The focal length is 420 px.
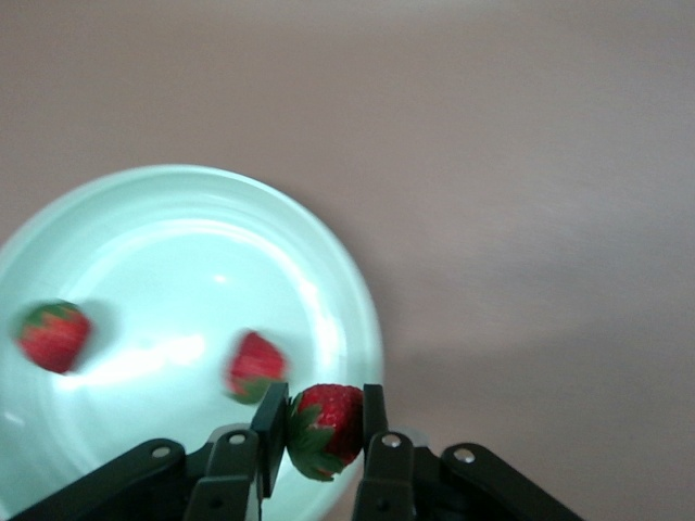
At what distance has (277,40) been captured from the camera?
10.08 inches

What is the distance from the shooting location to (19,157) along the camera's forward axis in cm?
23.9

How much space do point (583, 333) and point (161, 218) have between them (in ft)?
0.804

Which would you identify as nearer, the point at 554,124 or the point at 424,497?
the point at 424,497

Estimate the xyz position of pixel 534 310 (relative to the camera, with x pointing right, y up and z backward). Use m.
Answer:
(0.105, -0.026, -0.241)

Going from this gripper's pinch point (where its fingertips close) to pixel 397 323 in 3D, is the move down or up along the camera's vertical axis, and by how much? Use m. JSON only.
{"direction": "up", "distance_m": 0.029}

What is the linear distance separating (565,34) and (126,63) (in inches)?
10.74

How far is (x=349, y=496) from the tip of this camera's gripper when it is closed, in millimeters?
85

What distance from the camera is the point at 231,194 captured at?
0.728ft

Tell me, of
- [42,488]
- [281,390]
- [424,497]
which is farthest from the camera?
[42,488]

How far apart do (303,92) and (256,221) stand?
0.286ft

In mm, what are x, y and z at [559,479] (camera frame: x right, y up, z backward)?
(114, -117, -229)

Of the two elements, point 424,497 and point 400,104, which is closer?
point 424,497

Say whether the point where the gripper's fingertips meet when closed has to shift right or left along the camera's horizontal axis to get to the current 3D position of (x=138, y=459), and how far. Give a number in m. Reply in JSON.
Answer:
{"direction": "left", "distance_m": 0.044}

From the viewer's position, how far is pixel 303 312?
0.227 meters

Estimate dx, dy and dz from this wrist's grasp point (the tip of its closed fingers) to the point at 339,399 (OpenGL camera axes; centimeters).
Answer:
(0.6, 1.7, 2.5)

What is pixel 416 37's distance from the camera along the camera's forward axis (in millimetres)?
261

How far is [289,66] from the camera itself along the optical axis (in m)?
0.254

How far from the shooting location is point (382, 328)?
234mm

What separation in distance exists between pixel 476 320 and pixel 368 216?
85mm

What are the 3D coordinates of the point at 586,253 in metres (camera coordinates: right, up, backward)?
(0.139, 0.007, -0.247)

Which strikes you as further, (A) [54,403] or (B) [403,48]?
(B) [403,48]

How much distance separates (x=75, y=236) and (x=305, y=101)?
0.482 ft

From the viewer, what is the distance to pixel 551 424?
23.2 centimetres

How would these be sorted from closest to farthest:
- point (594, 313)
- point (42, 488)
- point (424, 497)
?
point (424, 497) < point (42, 488) < point (594, 313)

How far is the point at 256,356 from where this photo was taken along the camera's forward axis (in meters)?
0.198

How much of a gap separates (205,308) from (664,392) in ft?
0.858
